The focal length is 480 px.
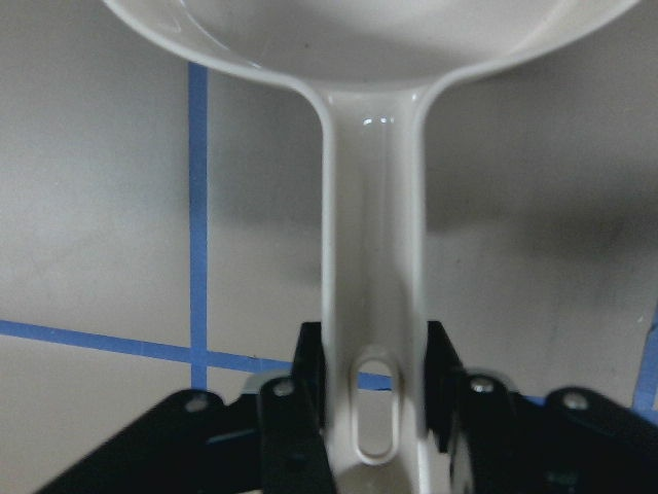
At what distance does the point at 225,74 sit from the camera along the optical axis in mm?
232

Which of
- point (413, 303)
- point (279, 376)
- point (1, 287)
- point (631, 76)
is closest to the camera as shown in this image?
point (279, 376)

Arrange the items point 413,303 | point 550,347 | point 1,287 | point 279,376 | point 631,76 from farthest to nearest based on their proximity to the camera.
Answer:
point 1,287 → point 550,347 → point 631,76 → point 413,303 → point 279,376

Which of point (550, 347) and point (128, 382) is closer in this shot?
point (550, 347)

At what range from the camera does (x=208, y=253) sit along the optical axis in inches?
10.00

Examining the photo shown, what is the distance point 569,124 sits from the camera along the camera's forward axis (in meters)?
0.218

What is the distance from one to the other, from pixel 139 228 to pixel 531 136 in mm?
202

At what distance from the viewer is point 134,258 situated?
260mm

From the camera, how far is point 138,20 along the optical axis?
0.185 meters

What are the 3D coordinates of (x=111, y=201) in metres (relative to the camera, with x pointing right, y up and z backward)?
(-0.119, 0.023, -0.254)

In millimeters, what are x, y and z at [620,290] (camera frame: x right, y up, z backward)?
(137, -22, -233)

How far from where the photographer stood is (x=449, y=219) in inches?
9.24

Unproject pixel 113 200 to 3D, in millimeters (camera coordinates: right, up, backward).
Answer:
(-118, 23, -254)

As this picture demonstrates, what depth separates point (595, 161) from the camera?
220 mm

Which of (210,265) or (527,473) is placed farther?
(210,265)

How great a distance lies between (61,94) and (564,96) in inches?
9.64

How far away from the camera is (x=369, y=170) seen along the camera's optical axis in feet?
0.520

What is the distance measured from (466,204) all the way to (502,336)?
71mm

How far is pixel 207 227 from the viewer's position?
0.823 ft

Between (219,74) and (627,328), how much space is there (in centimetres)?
23.5

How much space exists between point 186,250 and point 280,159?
0.071m

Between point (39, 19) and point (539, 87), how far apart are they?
9.55 inches

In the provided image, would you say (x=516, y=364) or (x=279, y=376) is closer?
(x=279, y=376)
